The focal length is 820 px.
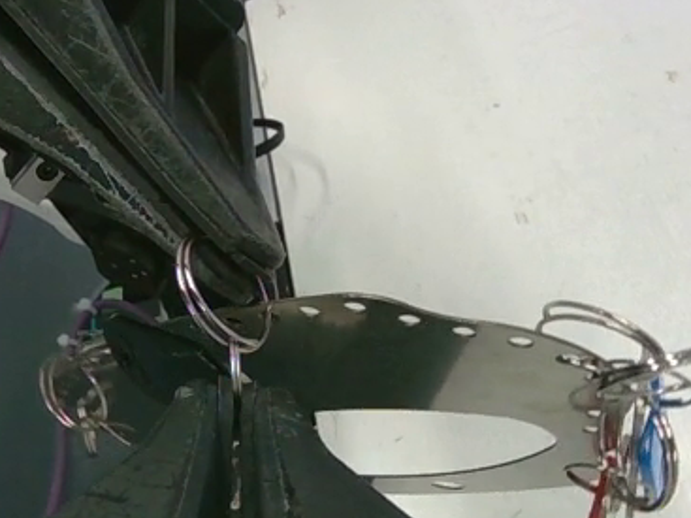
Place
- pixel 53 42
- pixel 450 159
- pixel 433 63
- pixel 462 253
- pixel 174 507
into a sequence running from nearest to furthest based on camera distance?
pixel 174 507, pixel 53 42, pixel 462 253, pixel 450 159, pixel 433 63

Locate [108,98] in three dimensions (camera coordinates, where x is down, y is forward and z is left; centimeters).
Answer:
(-3.0, 14.9, 4.4)

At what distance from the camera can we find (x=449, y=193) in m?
0.502

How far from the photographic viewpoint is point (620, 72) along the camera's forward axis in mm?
508

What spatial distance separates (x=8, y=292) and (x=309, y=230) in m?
0.235

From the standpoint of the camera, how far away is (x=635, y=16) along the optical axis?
1.732 feet

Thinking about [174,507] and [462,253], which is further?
[462,253]

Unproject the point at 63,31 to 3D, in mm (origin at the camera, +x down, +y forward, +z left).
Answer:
(-42, 148, 52)

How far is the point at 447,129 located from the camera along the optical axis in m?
0.528

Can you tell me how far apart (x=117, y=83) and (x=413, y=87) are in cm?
42.4

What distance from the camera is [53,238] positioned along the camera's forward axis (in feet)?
1.940

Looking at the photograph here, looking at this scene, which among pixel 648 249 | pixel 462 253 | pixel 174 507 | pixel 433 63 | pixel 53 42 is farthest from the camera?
pixel 433 63

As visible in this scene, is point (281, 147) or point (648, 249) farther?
point (281, 147)

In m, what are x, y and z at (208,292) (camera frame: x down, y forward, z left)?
(0.007, 0.162, 0.028)

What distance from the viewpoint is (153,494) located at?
0.088 metres

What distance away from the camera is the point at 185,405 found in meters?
0.125

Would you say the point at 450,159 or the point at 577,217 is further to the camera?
the point at 450,159

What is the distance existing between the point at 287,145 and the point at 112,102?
42.0 cm

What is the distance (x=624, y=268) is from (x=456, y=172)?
0.117 metres

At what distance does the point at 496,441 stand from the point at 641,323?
0.093 metres

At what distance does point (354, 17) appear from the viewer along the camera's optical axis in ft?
2.005

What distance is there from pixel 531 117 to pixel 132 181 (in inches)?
15.65

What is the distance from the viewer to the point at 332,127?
1.843ft
